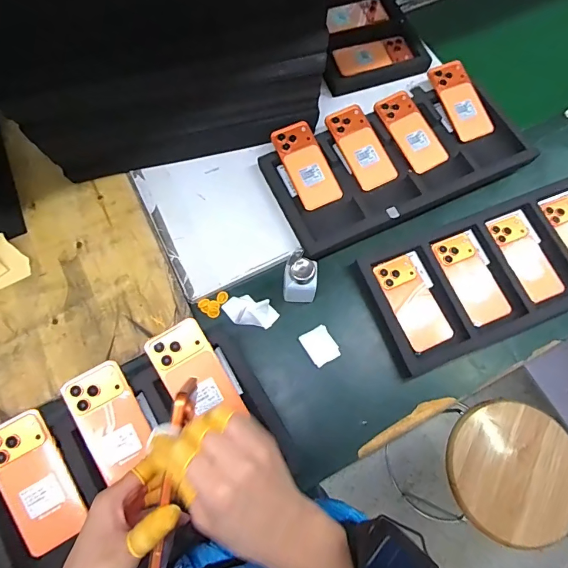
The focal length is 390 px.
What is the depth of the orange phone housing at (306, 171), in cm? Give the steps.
Opposite edges: (285, 127), (325, 205)
Actual span ≈ 16.6 cm
Span in pixels = √((325 - 285)² + (205 - 127)²) = 88 px
Distance = focal length · actual span / span in pixels = 390 · 16.6 / 88 = 73.6 cm
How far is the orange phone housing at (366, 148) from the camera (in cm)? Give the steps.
Opposite edges: (339, 110), (381, 186)
Actual span ≈ 16.6 cm
Span in pixels = √((381 - 339)² + (186 - 110)²) = 87 px
Distance = focal length · actual span / span in pixels = 390 · 16.6 / 87 = 74.4 cm
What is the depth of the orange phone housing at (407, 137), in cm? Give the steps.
Opposite edges: (388, 97), (434, 168)
Actual span ≈ 16.7 cm
Span in pixels = √((434 - 388)² + (168 - 97)²) = 85 px
Distance = focal length · actual span / span in pixels = 390 · 16.7 / 85 = 76.6 cm
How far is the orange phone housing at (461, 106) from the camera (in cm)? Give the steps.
Opposite edges: (442, 64), (479, 138)
Actual span ≈ 16.8 cm
Span in pixels = √((479 - 442)² + (138 - 64)²) = 83 px
Distance = focal length · actual span / span in pixels = 390 · 16.8 / 83 = 78.9 cm
